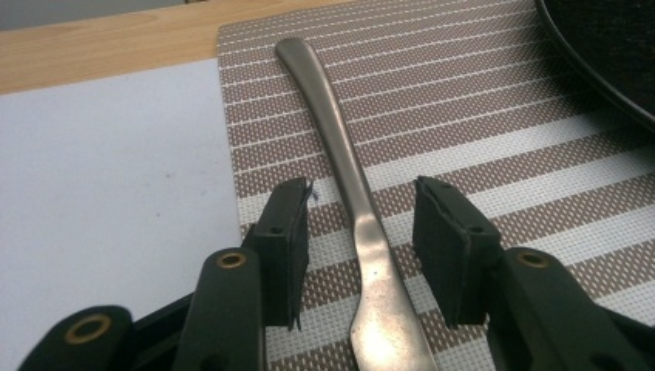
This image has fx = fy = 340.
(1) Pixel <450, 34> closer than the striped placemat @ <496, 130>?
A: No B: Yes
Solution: A
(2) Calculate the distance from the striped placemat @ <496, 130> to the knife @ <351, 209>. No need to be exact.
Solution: 3 inches.
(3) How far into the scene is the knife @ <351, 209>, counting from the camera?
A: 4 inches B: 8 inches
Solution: A
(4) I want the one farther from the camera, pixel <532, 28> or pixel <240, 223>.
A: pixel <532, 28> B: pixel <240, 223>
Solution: A
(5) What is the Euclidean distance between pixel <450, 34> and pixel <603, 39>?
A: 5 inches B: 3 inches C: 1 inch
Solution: B
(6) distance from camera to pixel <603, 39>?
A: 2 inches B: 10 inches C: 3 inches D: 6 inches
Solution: D
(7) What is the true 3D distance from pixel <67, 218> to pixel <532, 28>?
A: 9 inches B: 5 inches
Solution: A
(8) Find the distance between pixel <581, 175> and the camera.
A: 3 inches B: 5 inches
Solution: B
